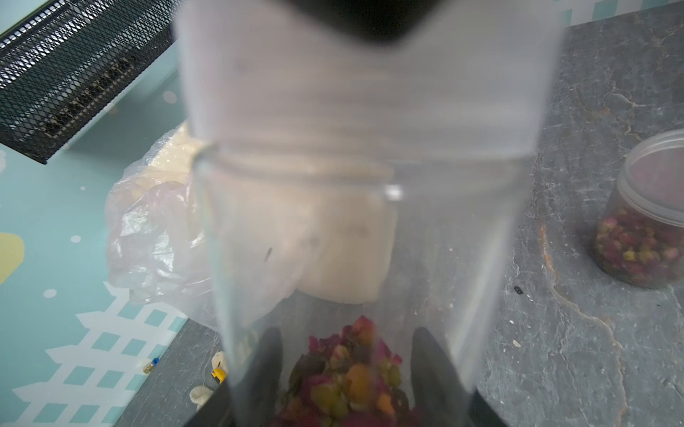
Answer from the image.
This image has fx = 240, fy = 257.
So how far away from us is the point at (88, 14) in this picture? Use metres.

0.275

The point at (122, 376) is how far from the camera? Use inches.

19.1

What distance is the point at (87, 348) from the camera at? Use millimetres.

441

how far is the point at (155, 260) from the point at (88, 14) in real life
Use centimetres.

33.2

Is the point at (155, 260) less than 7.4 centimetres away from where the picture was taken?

No.

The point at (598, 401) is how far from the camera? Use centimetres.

19.5

